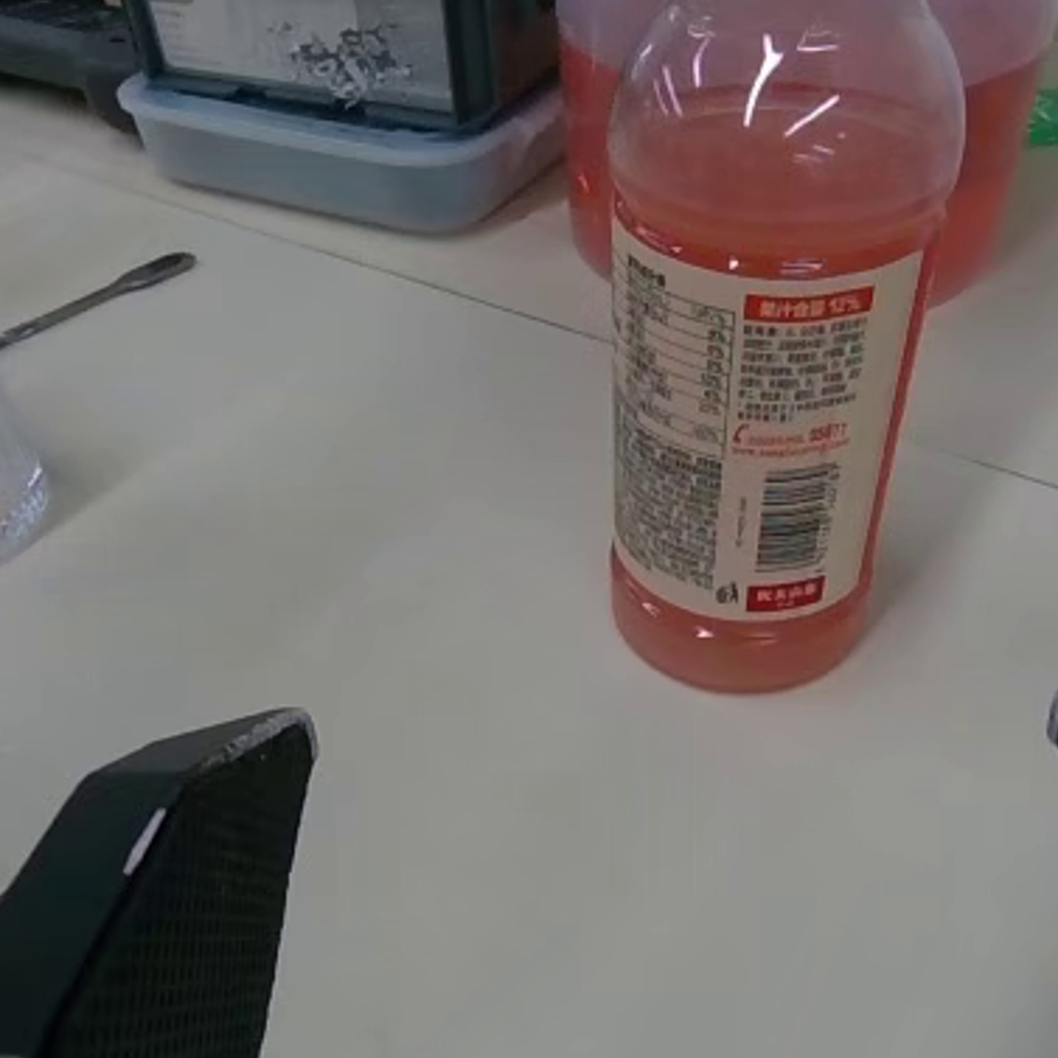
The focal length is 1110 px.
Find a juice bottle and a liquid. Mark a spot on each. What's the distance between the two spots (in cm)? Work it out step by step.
Juice bottle: at (784, 130), depth ≈ 17.5 cm
Liquid: at (1003, 102), depth ≈ 33.9 cm
Difference in the image plane ≈ 13.2 cm
Depth difference = 33.9 − 17.5 = 16.4 cm
Straight-line distance = √(difference in the image plane² + depth difference²) = √(13.2² + 16.4²) = 21.1 cm
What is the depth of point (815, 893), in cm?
22.0
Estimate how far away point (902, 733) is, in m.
0.248
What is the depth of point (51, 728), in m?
0.256
